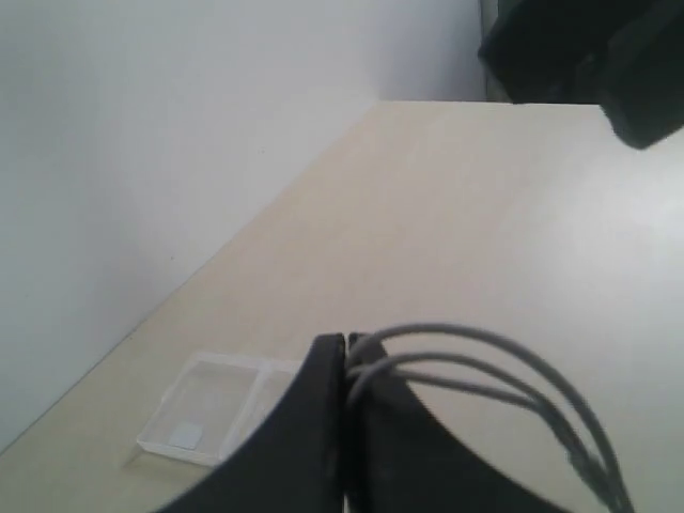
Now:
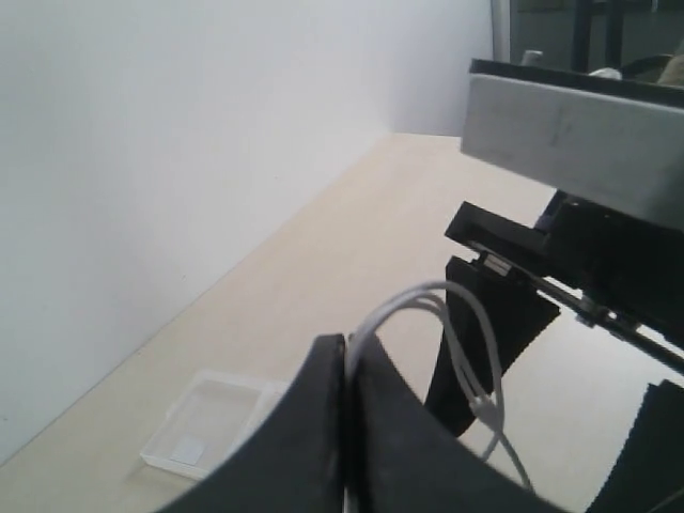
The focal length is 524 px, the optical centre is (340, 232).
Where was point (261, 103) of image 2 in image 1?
[243, 72]
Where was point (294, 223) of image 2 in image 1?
[285, 198]
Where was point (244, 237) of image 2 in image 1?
[233, 214]
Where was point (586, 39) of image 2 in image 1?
out of view
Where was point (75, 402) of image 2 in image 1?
[67, 391]
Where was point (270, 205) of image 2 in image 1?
[259, 180]
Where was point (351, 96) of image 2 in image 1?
[337, 63]
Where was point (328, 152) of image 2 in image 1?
[317, 122]
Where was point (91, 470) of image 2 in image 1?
[87, 460]
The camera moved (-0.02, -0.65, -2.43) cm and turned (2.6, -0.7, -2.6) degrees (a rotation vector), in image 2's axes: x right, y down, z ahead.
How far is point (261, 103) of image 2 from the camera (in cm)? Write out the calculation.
Same point in image 1: (243, 72)
Lens distortion: small
Without the rotation = (243, 72) rotated by (-2.6, 0.7, 2.6) degrees = (258, 94)
Disparity in y = 94 - 103 = -9 px, too small to triangulate
Depth ≈ 74.3 cm
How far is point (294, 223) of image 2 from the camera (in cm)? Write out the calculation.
Same point in image 1: (285, 198)
Lens distortion: small
Without the rotation = (285, 198) rotated by (-2.6, 0.7, 2.6) degrees = (293, 220)
Disparity in y = 220 - 223 = -3 px, too small to triangulate
Depth ≈ 83.8 cm
